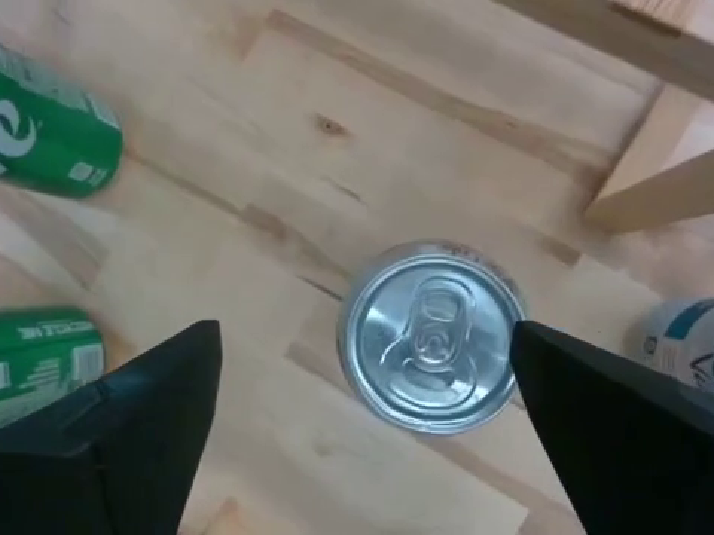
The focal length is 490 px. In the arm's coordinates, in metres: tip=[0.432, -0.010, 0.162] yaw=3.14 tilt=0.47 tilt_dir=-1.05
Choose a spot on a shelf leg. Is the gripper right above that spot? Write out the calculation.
Shelf leg: at (693, 177)
Spot straight below the gripper: (400, 330)
Gap right in the picture ~ 0.094 m
Gap up in the picture ~ 0.050 m
Picture right, in the arm's axes = (cos(yaw), sin(yaw)) = (cos(3.14), sin(3.14)) = (-1.000, 0.002)
Picture up, in the arm's axes = (-sin(yaw), cos(yaw)) = (-0.002, -1.000)
Move = gap right * picture right + gap up * picture up = 0.094 * (-1.000, 0.002) + 0.050 * (-0.002, -1.000) = (-0.094, -0.050) m
New position = tip + move = (0.432, -0.010) + (-0.094, -0.050) = (0.338, -0.060) m
Distance to move = sqrt((-0.094)**2 + (-0.050)**2) = 0.106 m
Lined up (within 0.02 m)? 0.106 >= 0.02, so no
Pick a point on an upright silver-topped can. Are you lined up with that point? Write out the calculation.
Upright silver-topped can: at (433, 341)
Spot straight below the gripper: (400, 330)
Gap right in the picture ~ 0.010 m
Gap up in the picture ~ -0.003 m
Picture right, in the arm's axes = (cos(yaw), sin(yaw)) = (cos(3.14), sin(3.14)) = (-1.000, 0.002)
Picture up, in the arm's axes = (-sin(yaw), cos(yaw)) = (-0.002, -1.000)
Move = gap right * picture right + gap up * picture up = 0.010 * (-1.000, 0.002) + (-0.003) * (-0.002, -1.000) = (-0.010, 0.003) m
New position = tip + move = (0.432, -0.010) + (-0.010, 0.003) = (0.422, -0.007) m
Distance to move = sqrt((-0.010)**2 + 0.003**2) = 0.010 m
Lined up (within 0.02 m)? 0.010 < 0.02, so yes
